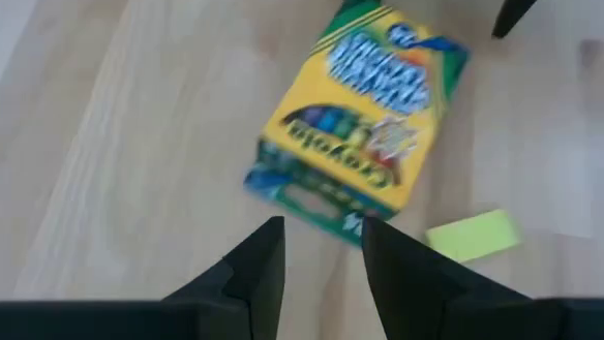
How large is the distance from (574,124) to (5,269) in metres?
0.311

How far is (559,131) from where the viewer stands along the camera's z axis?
19.7 cm

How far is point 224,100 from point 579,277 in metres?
0.208

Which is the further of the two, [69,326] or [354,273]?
[354,273]

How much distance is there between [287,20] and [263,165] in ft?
0.307

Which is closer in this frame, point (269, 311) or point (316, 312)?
point (269, 311)

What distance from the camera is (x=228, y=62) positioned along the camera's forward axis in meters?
0.190

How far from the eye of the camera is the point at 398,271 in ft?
0.255

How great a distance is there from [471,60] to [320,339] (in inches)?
7.13

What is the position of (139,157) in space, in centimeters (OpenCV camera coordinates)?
(-8.4, -0.6, 17.0)

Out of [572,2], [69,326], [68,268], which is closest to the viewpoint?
[69,326]

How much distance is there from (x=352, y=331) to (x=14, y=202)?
0.173 meters

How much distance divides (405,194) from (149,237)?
0.122 m

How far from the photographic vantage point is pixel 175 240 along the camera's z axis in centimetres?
16.0

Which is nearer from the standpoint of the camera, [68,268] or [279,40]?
[68,268]

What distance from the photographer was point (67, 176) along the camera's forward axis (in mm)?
163

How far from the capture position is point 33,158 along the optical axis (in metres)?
0.164

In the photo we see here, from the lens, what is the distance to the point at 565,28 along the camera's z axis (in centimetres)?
22.0

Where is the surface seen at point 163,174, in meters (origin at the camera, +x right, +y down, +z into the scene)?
(-0.070, 0.002, 0.168)

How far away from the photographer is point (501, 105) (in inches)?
7.82

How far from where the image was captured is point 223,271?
0.069m

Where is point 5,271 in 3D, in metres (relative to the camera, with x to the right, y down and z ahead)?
(-0.136, 0.047, 0.149)

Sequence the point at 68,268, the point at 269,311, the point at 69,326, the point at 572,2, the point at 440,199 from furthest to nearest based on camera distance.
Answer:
the point at 572,2, the point at 440,199, the point at 68,268, the point at 269,311, the point at 69,326
